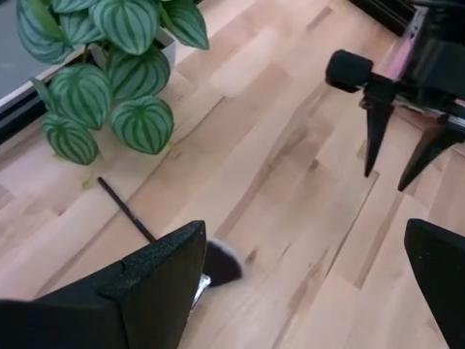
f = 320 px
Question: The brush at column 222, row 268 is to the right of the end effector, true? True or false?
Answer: False.

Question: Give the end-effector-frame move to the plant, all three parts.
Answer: Using the gripper's own axes, the move from the fingertips to the plant is 18.1 centimeters to the left, 3.1 centimeters up and 19.7 centimeters forward.

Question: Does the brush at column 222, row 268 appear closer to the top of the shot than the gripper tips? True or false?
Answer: False.

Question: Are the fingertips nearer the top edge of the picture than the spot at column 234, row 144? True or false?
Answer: False.

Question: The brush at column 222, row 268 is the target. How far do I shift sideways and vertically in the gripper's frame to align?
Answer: The in-plane displacement from the gripper axis to the brush at column 222, row 268 amounts to 6.7 centimeters to the left and 14.0 centimeters down.

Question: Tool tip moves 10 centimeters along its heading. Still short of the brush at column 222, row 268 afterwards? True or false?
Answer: True.

